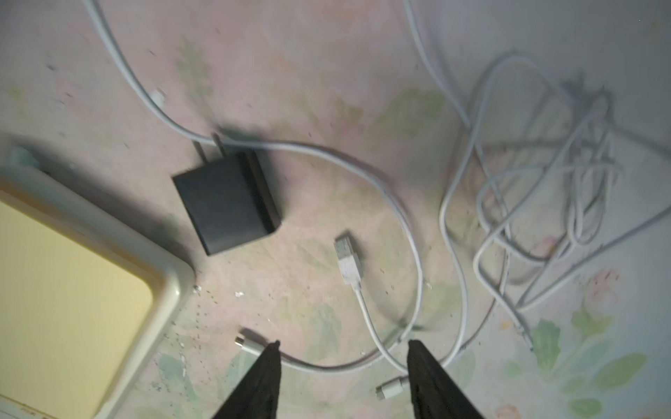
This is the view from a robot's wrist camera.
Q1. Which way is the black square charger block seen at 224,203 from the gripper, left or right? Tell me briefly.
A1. The answer is left.

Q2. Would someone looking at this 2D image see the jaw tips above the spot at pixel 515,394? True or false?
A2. True.

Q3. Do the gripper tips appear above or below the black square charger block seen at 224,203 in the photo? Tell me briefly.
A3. The gripper tips appear below the black square charger block seen at 224,203 in the photo.

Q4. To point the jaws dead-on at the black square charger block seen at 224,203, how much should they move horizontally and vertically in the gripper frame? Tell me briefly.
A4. Move 0.070 meters left and 0.031 meters up.

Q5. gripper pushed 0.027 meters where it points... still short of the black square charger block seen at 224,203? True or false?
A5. true

